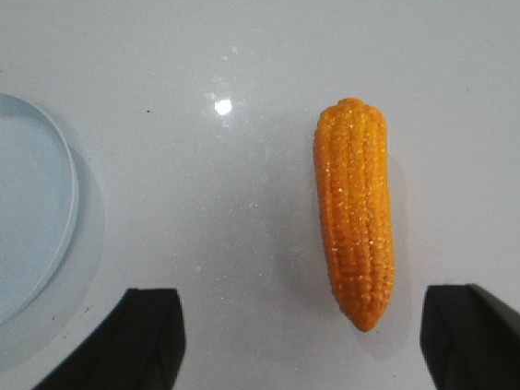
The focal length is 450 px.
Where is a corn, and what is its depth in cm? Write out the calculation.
Position in the image: (355, 223)
Edge pixels: (347, 98), (361, 330)
Size in the image = sqrt((361 - 347)**2 + (330 - 98)**2) = 232 px
Actual size ~ 14.0 cm
Distance from the camera = focal length * actual size / size in the image = 450 * 14.0 / 232 = 27.2 cm
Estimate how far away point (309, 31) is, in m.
0.352
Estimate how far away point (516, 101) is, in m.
0.315
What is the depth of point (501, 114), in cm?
31.3
